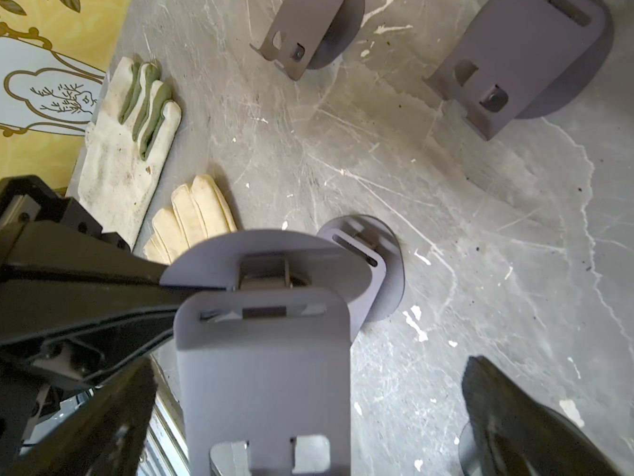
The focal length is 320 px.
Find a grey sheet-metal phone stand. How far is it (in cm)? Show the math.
Location: (531, 50)
Opposite edges: (480, 9), (572, 99)
Span in pixels = √((572 - 480)² + (99 - 9)²) = 129 px
True span ≈ 7.8 cm
Depth = focal length · true span / span in pixels = 320 · 7.8 / 129 = 19.3 cm
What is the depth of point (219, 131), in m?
0.35
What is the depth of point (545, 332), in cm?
20.4
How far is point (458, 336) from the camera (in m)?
0.23
